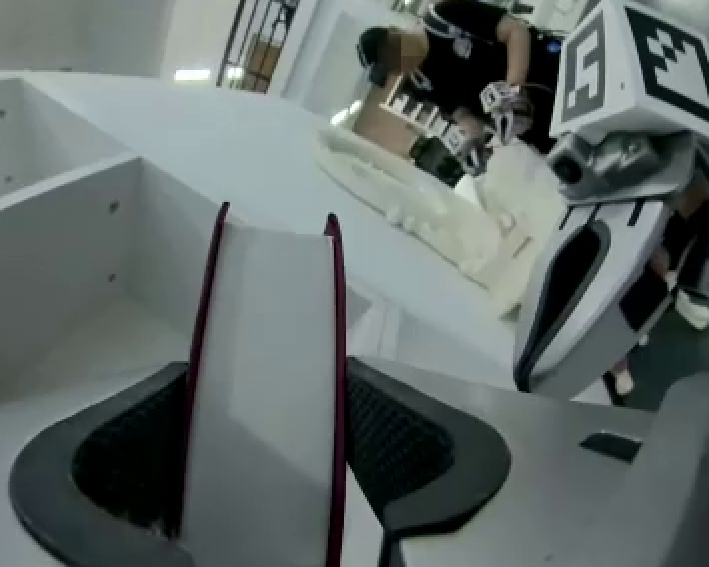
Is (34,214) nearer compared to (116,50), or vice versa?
(34,214)

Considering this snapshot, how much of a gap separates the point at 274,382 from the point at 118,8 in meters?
4.671

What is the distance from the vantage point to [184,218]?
280 mm

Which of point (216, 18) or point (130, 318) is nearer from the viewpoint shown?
point (130, 318)

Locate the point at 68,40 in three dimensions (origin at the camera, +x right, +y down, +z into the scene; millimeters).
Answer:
(-3142, -2771, 1704)

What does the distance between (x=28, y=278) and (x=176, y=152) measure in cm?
65.5

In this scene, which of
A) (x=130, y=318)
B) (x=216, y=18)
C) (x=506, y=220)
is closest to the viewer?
(x=130, y=318)

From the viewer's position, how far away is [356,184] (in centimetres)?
109.8

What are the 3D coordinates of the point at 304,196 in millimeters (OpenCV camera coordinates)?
(-143, -260, 883)

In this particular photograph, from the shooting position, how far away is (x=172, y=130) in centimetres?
75.6

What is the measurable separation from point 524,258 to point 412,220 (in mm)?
393

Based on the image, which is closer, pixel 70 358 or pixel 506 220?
pixel 70 358

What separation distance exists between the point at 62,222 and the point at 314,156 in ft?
3.508

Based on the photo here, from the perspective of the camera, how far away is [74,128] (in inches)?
9.26

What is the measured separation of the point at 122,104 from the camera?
0.707 meters

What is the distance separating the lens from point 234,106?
1.170 meters

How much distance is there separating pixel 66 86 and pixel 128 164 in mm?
1008

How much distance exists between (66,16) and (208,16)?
1994mm

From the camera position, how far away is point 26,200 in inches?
5.49

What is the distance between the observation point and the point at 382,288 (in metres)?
0.774

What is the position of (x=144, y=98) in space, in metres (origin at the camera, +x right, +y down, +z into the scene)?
(-0.762, -0.693, 0.809)

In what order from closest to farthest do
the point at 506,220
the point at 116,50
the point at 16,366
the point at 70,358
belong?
the point at 16,366 → the point at 70,358 → the point at 506,220 → the point at 116,50

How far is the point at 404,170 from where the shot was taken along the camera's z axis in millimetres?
1560
